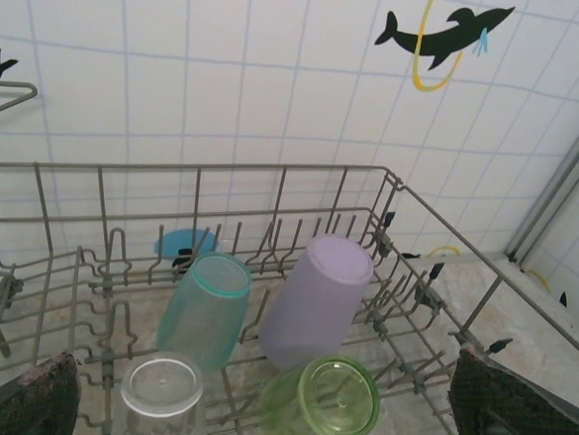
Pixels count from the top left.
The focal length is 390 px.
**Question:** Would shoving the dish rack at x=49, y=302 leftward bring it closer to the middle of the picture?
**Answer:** no

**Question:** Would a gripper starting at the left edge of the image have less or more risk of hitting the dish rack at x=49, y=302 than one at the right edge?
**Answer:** more

